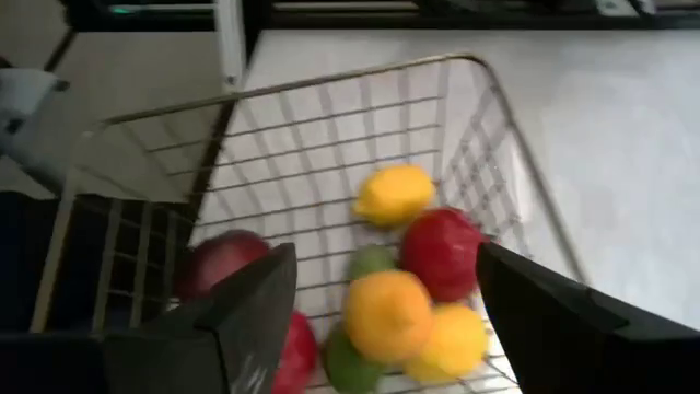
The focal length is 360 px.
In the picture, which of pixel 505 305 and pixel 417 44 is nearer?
pixel 505 305

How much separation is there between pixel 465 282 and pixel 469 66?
263 mm

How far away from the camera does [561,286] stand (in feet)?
0.24

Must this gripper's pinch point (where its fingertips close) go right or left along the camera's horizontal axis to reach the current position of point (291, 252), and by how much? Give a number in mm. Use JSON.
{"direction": "left", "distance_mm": 28}

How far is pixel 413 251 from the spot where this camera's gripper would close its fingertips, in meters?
0.14

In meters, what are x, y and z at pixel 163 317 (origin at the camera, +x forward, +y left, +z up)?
(0.064, 0.035, -0.022)

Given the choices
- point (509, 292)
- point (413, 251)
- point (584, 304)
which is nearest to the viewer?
point (584, 304)

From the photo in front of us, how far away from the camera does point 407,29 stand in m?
0.43

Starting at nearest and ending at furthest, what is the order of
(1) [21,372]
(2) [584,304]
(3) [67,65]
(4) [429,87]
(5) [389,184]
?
(1) [21,372], (2) [584,304], (5) [389,184], (4) [429,87], (3) [67,65]

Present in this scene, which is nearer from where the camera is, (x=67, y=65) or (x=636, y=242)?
(x=636, y=242)

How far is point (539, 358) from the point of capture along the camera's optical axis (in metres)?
0.07

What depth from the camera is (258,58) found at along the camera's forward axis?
1.417 feet

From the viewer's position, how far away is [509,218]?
1.021ft

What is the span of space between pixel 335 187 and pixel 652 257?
275mm

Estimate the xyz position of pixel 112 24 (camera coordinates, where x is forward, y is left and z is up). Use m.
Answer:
(0.460, 0.320, 0.231)

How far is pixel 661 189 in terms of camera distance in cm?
30.8

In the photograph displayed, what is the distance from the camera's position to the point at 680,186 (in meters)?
0.31

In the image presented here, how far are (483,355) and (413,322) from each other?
7.6cm

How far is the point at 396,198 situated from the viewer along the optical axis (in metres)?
0.29

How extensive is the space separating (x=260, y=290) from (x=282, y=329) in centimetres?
2.0

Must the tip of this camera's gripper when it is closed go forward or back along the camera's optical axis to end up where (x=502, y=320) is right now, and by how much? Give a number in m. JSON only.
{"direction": "back", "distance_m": 0.020}

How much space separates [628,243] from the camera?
0.29 m

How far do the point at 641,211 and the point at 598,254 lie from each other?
0.06 metres

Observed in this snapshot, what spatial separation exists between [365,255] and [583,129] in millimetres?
252

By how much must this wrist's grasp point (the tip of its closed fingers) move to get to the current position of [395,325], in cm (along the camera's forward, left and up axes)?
(9.4, -1.3, -5.4)

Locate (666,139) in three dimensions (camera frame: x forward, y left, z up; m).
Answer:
(0.329, -0.295, 0.057)

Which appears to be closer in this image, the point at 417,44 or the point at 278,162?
the point at 278,162
